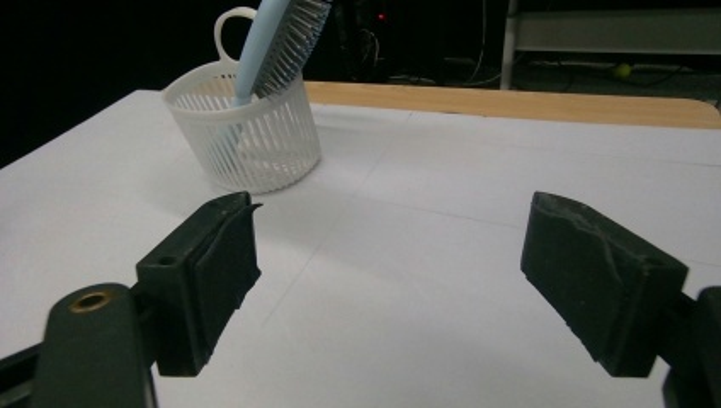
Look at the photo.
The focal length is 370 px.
Determine whether the point at column 145, row 121 is positioned at a distance of less than 1000 mm from the camera.
[1] No
[2] Yes
Answer:
[2]
Determine whether the point at column 422, row 172 is positioned at a distance of less than 230 mm from the camera.
[1] No
[2] Yes
Answer:
[1]
Determine whether the point at column 579, row 62 is positioned at a distance of less than 3200 mm from the camera.
[1] Yes
[2] No
Answer:
[1]
Determine whether the point at column 538, row 320 is positioned at a distance of less than 300 mm from the camera.
[1] Yes
[2] No
Answer:
[1]
Determine whether the point at column 709, row 211 is positioned at a distance of less than 100 mm from the camera.
[1] No
[2] Yes
Answer:
[1]
